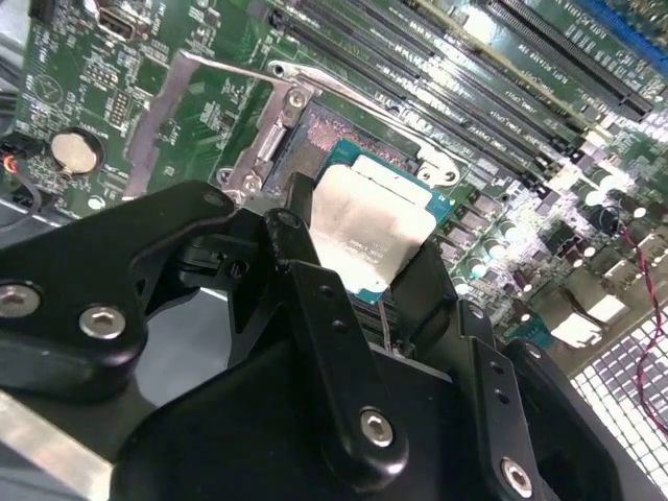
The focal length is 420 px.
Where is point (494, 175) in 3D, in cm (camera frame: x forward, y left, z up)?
(20.3, -8.0, 3.5)

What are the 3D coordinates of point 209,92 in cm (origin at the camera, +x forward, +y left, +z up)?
(18.3, 5.5, 6.9)

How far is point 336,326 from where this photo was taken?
81 mm

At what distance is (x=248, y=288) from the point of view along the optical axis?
107 millimetres

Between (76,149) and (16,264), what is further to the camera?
(76,149)

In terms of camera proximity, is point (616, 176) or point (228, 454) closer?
point (228, 454)

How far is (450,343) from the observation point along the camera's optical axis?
110 millimetres

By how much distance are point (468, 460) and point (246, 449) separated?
0.039 metres

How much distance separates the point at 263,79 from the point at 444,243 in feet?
0.392

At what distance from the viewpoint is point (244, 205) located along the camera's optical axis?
8.13 inches

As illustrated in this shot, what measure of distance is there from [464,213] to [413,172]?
0.035 meters

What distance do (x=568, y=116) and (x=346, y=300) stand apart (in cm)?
15.9

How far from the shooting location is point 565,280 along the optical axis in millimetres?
235

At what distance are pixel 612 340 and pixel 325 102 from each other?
0.191 meters

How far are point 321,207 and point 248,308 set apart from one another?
50 millimetres

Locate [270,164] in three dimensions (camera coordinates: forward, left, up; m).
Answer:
(0.194, 0.029, 0.039)

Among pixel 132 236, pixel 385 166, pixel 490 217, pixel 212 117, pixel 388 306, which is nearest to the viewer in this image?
pixel 132 236

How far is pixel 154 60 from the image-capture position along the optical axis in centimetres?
17.5

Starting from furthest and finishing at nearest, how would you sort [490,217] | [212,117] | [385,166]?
1. [490,217]
2. [212,117]
3. [385,166]

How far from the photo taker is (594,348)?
0.728ft

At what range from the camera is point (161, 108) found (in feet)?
0.425

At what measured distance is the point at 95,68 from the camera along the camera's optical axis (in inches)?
6.97

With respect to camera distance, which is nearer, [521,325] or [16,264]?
[16,264]
